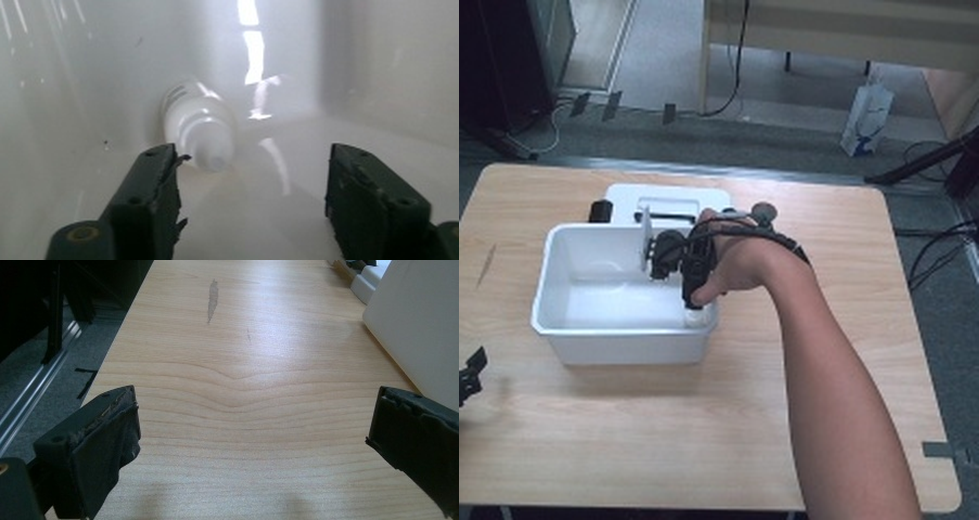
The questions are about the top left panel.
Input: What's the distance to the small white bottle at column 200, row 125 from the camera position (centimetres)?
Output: 16.6 cm
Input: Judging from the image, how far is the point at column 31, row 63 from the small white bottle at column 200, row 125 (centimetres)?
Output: 8.8 cm
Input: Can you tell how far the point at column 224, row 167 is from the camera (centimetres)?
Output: 16.8 cm
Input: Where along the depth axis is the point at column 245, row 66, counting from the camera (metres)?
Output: 0.194 m
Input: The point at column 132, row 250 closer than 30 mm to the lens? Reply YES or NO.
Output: NO
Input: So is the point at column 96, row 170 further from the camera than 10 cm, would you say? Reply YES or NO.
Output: YES
